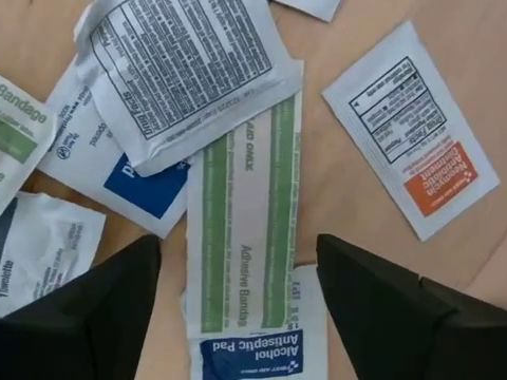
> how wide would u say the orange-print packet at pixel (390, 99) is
It's about 0.032m across.
